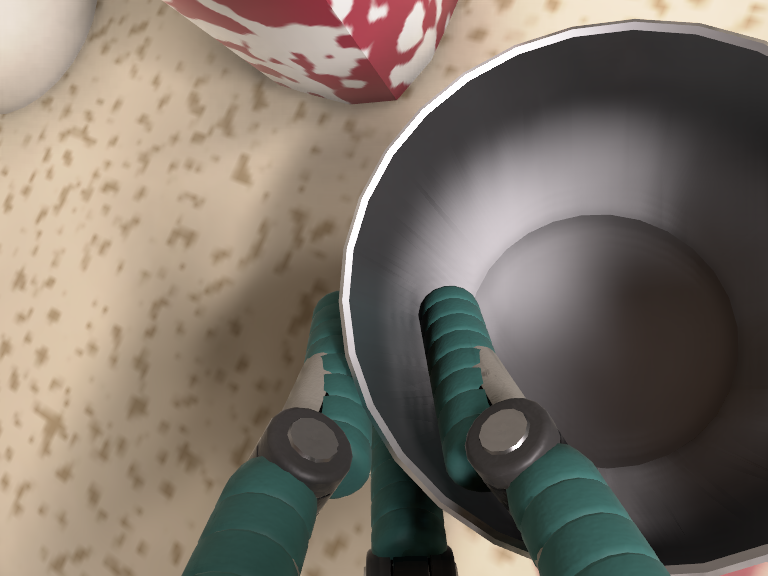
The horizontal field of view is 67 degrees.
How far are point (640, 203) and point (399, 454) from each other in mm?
110

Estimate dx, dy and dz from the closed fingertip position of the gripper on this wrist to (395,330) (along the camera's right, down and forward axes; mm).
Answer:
(-1, -8, -3)

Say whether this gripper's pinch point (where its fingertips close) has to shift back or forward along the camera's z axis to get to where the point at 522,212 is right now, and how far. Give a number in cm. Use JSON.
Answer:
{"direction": "forward", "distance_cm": 4.1}

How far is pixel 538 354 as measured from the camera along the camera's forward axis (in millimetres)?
179

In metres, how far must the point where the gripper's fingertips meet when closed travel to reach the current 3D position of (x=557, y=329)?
0.070

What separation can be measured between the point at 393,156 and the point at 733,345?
0.117 metres

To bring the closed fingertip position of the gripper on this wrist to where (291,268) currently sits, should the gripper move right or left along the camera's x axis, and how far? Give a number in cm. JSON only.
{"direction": "left", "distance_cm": 4.0}

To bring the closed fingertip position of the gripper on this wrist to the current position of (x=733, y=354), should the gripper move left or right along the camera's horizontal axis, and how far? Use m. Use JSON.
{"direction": "right", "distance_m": 0.094}

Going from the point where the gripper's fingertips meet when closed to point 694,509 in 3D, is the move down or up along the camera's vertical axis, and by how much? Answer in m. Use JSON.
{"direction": "down", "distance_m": 0.023}

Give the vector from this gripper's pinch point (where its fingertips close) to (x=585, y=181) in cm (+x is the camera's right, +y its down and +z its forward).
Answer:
(5.1, -4.6, 3.0)

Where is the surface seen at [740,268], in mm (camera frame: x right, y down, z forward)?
(91, -5, 149)

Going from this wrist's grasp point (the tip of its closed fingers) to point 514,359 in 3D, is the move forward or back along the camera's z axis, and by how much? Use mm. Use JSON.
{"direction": "forward", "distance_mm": 52}

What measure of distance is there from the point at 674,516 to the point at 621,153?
0.268ft

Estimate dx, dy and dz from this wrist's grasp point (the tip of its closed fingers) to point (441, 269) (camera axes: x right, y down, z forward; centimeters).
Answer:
(1.2, -2.2, 2.5)

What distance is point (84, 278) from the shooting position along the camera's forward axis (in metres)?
0.271

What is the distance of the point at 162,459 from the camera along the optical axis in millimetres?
237

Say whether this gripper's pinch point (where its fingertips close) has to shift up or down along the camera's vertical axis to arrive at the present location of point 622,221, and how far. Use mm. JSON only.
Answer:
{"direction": "up", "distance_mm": 37}

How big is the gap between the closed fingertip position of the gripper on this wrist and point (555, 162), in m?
0.065

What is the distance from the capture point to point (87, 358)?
26.1 centimetres

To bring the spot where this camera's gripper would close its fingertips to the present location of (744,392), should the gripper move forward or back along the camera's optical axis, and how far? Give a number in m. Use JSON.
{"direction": "forward", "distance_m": 0.019}
